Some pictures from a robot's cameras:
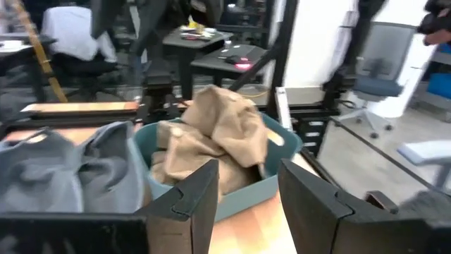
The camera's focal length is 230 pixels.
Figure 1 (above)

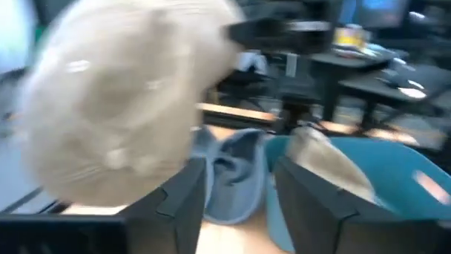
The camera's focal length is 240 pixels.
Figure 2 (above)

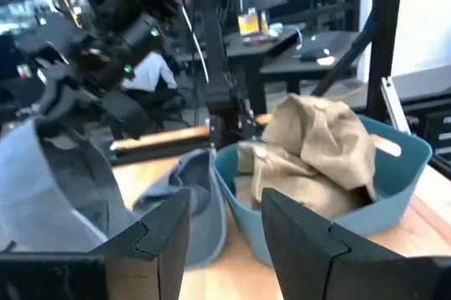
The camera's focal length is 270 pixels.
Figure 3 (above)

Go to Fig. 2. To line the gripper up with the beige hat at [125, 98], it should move 85 mm left and 12 mm up.
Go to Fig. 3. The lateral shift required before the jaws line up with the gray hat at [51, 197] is 151 mm left.
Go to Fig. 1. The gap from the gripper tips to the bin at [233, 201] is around 280 mm.
